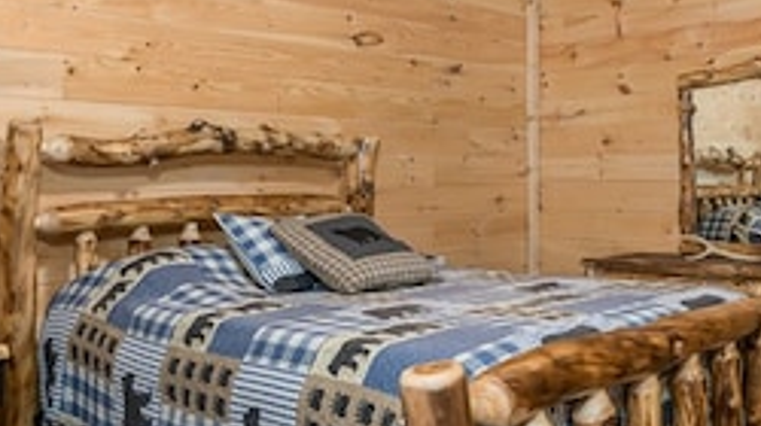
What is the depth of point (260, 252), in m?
3.18
